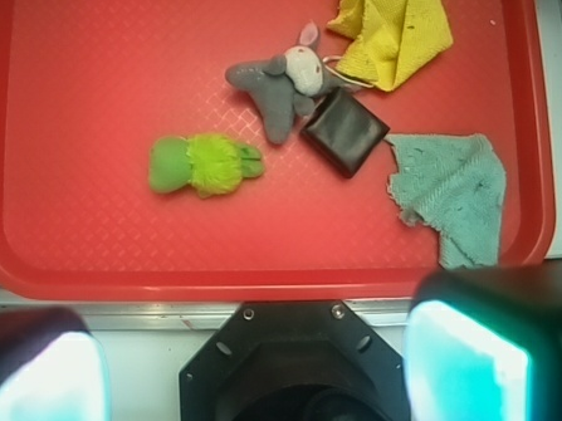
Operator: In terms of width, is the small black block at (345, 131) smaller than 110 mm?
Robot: Yes
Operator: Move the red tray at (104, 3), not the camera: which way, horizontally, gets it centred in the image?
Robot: Right
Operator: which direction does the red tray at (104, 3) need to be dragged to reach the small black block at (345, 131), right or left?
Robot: Right
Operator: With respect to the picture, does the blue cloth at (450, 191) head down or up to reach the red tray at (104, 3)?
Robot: Up
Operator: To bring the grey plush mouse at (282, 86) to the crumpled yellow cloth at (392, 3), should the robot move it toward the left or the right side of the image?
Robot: Right
